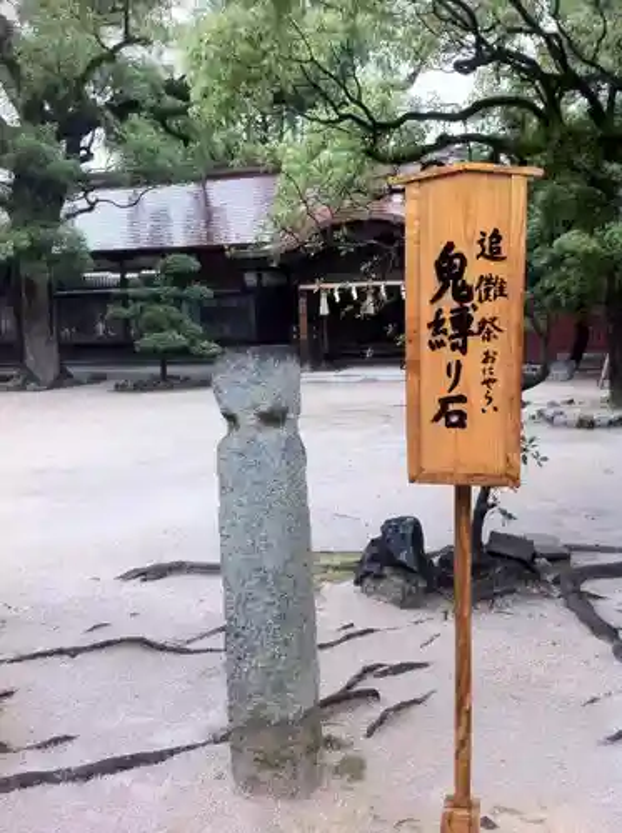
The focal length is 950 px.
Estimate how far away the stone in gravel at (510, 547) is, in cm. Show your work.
Endpoints: (486, 543), (536, 555)
Physical span ≈ 30.5 cm
Apparent span = √((536 - 486)² + (555 - 543)²) = 51 px
Depth = focal length · physical span / apparent span = 950 · 30.5 / 51 = 568.1 cm
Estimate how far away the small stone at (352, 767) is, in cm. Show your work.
Endpoints: (334, 768), (366, 768)
Physical span ≈ 11.9 cm
Apparent span = 366 - 334 = 32 px
Depth = focal length · physical span / apparent span = 950 · 11.9 / 32 = 353.3 cm
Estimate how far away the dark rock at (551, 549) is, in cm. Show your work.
Endpoints: (527, 538), (568, 549)
Physical span ≈ 27.3 cm
Apparent span = √((568 - 527)² + (549 - 538)²) = 42 px
Depth = focal length · physical span / apparent span = 950 · 27.3 / 42 = 617.5 cm
